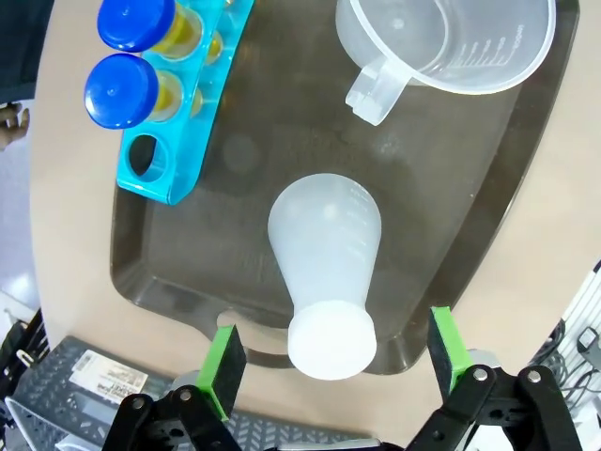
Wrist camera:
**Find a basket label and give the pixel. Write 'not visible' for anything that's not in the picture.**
column 108, row 377

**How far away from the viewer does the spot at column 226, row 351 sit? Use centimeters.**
approx. 12 centimetres

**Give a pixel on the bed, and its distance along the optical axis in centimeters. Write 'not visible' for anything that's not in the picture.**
not visible

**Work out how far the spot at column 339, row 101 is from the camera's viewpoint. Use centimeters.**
approx. 23 centimetres

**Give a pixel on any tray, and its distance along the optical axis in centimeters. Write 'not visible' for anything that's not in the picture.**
column 470, row 215, 26 centimetres

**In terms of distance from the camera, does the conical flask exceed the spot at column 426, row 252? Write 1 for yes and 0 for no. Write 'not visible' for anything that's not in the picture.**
0

